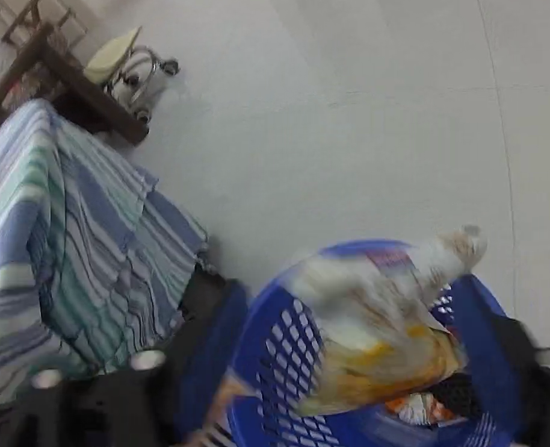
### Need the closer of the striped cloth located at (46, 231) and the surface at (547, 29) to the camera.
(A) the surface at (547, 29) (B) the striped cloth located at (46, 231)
B

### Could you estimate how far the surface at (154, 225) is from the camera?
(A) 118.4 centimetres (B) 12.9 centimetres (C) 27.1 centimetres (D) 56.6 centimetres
D

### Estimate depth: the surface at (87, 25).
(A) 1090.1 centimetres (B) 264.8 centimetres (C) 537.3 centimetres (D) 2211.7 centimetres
B

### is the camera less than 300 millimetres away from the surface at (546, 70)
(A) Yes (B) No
B

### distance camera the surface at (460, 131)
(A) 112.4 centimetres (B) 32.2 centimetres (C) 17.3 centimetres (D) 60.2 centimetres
D

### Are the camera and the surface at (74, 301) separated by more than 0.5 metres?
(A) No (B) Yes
A

